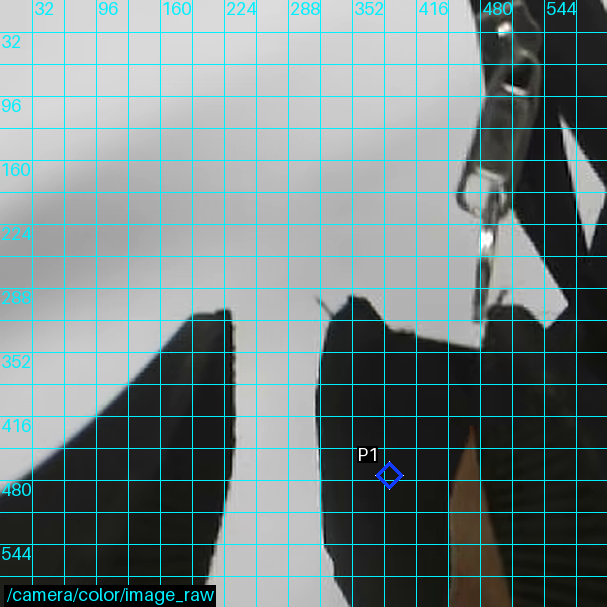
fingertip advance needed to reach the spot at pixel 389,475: 39 mm.
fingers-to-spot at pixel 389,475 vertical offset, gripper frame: Down: 54 mm.
